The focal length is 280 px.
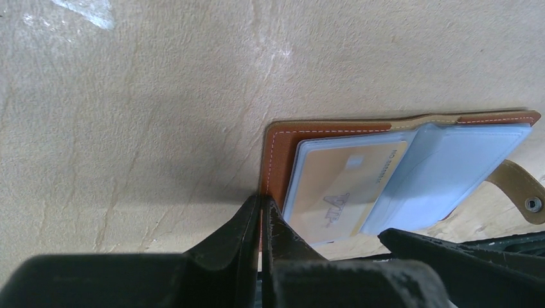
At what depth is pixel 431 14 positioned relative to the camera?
102 millimetres

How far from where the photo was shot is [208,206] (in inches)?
5.68

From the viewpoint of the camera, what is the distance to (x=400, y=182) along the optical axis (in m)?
0.159

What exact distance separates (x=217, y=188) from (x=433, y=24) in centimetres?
11.6

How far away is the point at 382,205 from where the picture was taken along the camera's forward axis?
0.563 feet

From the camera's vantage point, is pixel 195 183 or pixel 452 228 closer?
pixel 195 183

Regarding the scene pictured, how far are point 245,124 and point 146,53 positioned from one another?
44 millimetres

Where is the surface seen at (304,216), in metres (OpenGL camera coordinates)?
(0.016, -0.035, -0.160)

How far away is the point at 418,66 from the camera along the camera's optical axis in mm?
117

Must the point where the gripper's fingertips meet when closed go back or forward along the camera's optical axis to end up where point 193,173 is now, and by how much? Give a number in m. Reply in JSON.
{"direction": "back", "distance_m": 0.023}

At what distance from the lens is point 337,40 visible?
0.325 ft

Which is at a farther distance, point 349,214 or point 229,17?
point 349,214

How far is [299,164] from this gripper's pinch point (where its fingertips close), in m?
0.034

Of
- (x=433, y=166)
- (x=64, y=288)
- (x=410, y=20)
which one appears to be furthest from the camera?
(x=433, y=166)

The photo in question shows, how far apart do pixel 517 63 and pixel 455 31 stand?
49 mm

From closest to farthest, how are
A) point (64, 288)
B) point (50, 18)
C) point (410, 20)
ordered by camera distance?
point (64, 288), point (50, 18), point (410, 20)

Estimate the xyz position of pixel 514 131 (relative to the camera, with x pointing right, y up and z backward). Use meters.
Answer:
(0.129, 0.013, -0.148)

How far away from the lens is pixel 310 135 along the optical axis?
124 millimetres

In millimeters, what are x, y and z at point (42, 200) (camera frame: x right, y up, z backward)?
(-98, -18, -114)

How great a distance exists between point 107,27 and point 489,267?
16.6cm

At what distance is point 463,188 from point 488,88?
69mm

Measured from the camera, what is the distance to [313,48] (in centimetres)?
9.9

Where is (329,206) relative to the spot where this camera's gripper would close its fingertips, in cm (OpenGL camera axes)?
(3.8, -0.4, -0.9)

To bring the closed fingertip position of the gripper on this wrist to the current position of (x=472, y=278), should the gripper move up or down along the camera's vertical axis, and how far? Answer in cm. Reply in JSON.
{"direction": "down", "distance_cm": 3.1}

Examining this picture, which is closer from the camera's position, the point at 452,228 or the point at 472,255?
the point at 472,255

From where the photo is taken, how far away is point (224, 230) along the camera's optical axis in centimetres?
9.5

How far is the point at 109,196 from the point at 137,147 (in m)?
0.032
